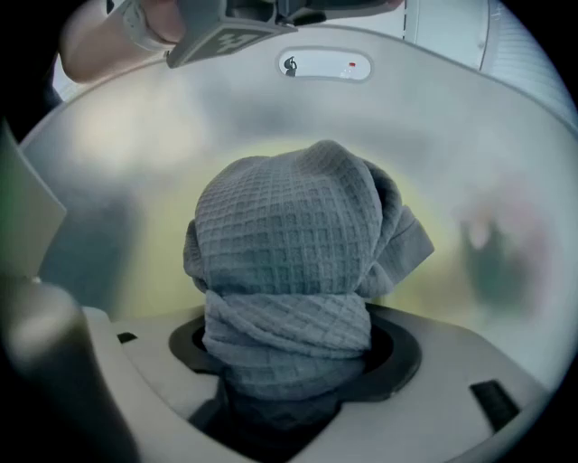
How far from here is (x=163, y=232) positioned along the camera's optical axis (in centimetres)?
28.7

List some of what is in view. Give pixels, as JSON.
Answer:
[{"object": "smooth grey plastic basket", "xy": [470, 127]}]

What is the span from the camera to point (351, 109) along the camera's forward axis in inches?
17.05

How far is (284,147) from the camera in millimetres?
352

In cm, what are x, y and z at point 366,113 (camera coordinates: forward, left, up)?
(43.0, -32.5, 50.7)

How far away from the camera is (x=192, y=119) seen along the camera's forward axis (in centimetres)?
46.5

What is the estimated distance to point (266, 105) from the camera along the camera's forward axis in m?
0.450

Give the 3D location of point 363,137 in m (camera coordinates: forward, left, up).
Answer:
(0.365, -0.241, 0.313)

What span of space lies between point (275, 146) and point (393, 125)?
51.3 centimetres

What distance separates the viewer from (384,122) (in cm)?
40.6

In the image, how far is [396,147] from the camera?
34.7 centimetres

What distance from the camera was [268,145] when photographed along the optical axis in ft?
1.183
